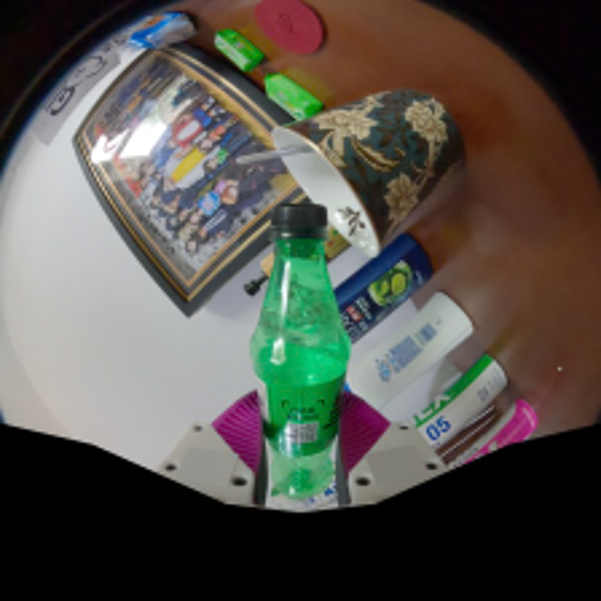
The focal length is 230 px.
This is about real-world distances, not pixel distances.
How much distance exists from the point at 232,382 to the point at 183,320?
18.2cm

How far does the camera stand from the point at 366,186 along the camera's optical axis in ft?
0.27

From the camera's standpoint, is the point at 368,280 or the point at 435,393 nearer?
the point at 368,280

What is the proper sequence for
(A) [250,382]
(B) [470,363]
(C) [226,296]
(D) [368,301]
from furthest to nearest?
(A) [250,382], (C) [226,296], (B) [470,363], (D) [368,301]

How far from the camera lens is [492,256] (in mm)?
140

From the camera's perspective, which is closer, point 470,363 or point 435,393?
point 470,363

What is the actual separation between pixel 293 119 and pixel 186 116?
18.5 centimetres

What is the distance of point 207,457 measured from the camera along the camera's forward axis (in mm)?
73

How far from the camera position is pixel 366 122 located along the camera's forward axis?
0.08m

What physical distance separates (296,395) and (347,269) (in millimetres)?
375

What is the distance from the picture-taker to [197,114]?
256 millimetres

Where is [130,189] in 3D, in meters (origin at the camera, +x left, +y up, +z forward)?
(0.323, 0.209, 0.314)

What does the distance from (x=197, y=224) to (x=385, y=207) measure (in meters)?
0.34

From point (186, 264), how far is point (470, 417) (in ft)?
1.64

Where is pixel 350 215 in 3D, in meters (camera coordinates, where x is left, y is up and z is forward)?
(-0.035, 0.060, 0.158)

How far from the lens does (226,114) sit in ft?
0.86

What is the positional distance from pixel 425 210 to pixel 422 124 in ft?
0.43

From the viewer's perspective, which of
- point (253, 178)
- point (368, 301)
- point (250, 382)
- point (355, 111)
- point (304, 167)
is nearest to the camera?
point (355, 111)

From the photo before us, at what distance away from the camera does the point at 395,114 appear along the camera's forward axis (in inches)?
3.13

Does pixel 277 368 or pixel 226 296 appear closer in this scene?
pixel 277 368

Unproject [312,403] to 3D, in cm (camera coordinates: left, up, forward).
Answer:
(-0.5, -4.8, 10.1)

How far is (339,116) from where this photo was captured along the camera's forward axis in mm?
83

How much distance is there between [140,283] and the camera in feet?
1.39
